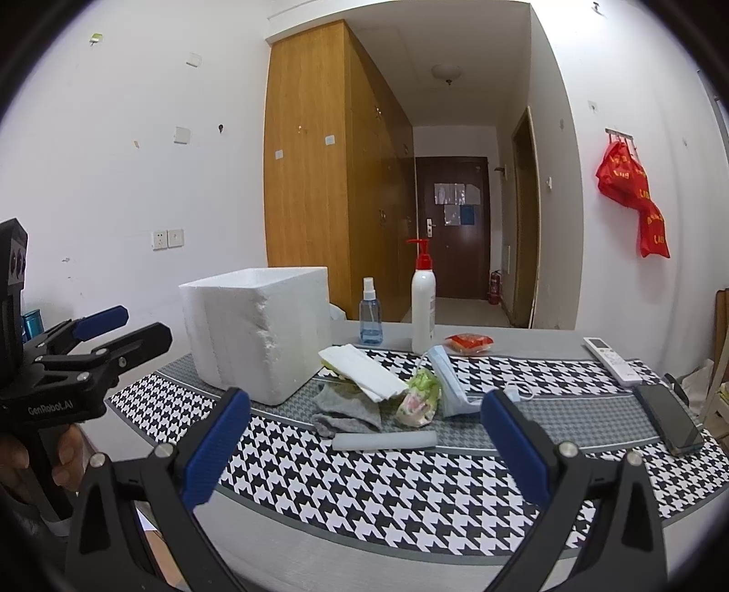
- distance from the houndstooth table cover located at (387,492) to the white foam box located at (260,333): 225 millimetres
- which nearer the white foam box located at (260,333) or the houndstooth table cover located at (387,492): the houndstooth table cover
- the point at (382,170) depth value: 2107 millimetres
